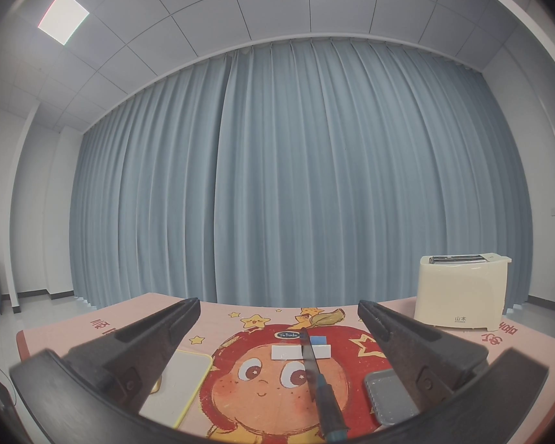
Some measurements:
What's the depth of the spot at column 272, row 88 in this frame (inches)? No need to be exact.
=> about 44 in
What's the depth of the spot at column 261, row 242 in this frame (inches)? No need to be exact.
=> about 43 in
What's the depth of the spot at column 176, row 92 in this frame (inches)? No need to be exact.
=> about 52 in
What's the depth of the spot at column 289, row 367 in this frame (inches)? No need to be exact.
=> about 10 in
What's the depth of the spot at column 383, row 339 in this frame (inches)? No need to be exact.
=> about 3 in
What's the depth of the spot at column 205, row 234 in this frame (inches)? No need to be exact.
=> about 43 in
